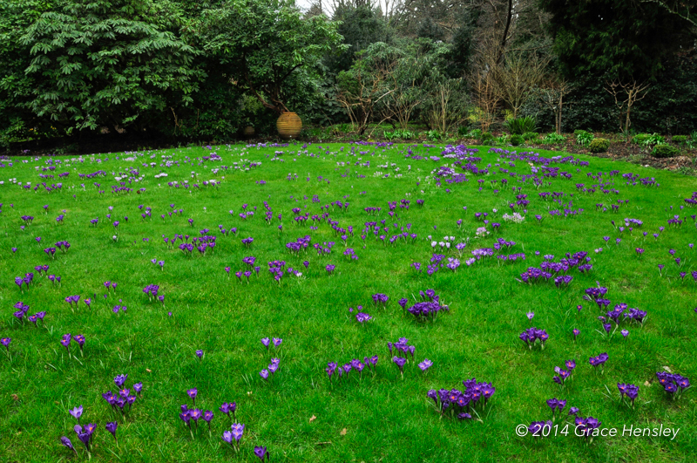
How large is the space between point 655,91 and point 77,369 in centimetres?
2380

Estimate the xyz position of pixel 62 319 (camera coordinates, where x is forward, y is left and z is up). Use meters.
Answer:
(3.75, 2.88, -0.89)

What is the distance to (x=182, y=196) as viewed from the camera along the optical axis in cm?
855

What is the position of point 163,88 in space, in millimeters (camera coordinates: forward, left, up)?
(16859, 8383, 6470)

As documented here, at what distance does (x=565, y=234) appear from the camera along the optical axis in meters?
6.23

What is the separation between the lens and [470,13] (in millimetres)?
28281

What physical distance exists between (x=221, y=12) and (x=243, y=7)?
1.08 m

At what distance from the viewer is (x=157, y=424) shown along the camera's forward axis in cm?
262

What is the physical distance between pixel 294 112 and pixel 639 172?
50.4ft

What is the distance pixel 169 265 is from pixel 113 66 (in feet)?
51.1

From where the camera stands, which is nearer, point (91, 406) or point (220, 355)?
point (91, 406)

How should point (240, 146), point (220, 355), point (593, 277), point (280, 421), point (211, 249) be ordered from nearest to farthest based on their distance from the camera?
point (280, 421)
point (220, 355)
point (593, 277)
point (211, 249)
point (240, 146)

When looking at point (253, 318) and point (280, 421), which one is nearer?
point (280, 421)

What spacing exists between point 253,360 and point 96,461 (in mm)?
1221

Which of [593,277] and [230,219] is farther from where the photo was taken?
[230,219]

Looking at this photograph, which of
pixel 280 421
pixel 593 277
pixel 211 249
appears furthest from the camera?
pixel 211 249

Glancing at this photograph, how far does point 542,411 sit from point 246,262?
11.7ft

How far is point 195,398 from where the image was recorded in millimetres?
2807

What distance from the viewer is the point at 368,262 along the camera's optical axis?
525 centimetres

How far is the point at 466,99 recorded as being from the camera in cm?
2372

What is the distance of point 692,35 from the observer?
56.1 feet

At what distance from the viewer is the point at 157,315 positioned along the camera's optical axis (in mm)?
3920

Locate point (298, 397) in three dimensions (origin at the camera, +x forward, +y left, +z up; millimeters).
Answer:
(2859, 385, -1271)
